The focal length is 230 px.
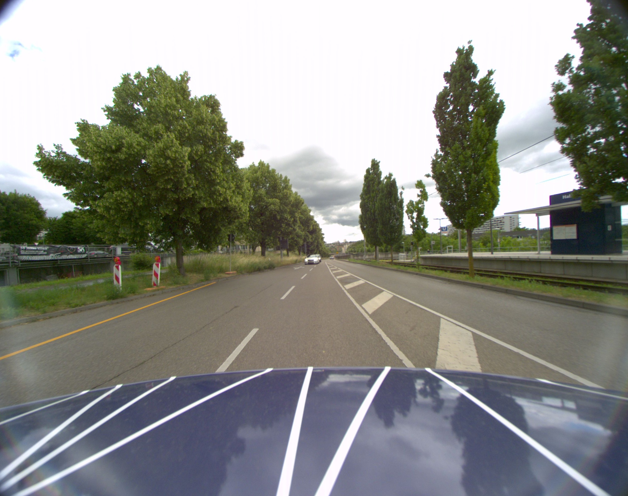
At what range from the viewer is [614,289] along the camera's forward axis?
30.9ft

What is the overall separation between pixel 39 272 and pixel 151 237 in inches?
849

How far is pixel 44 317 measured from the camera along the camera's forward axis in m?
6.00

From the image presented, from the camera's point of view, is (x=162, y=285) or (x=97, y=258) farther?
(x=97, y=258)

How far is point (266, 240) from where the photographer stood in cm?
2460

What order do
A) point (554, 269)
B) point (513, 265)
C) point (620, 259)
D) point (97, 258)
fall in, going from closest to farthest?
point (620, 259) < point (554, 269) < point (513, 265) < point (97, 258)

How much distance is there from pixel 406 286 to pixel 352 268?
12.6 meters

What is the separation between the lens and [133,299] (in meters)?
8.42

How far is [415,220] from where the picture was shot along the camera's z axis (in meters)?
16.4

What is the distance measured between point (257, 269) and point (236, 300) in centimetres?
990

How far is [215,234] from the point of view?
14756 millimetres

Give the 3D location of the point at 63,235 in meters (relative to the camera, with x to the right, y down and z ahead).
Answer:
(-55.82, -2.86, 50.40)

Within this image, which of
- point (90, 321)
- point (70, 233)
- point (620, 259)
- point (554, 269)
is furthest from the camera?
point (70, 233)

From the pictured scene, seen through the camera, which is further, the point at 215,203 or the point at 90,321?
the point at 215,203

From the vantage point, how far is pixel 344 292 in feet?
31.2

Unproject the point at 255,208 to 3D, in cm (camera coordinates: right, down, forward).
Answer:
(-675, -457, 2653)

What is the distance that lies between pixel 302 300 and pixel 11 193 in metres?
67.3

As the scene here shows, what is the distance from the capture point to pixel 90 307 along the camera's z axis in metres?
7.12

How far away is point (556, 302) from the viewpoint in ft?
20.4

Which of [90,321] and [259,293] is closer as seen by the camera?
[90,321]

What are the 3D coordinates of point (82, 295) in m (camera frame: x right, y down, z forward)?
(-8.78, 1.81, 8.52)

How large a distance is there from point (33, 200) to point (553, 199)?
77.0 metres

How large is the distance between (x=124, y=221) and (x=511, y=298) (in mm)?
15502
